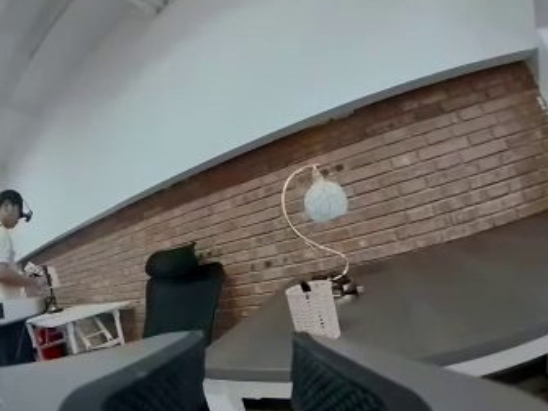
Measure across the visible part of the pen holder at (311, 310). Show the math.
Physical size ≈ 7.7 cm
Edge pixels: (292, 315), (334, 306)
Size in the image = √((334 - 292)² + (315 - 306)²) = 43 px
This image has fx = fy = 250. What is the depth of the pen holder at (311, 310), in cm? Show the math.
Depth = focal length × physical size / size in the image = 250 × 7.7 / 43 = 44.8 cm
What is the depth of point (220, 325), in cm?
134.7
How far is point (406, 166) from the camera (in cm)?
95.8
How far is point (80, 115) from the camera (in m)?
1.916
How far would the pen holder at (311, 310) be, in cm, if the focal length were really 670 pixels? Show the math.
Depth = focal length × physical size / size in the image = 670 × 7.7 / 43 = 120.0 cm
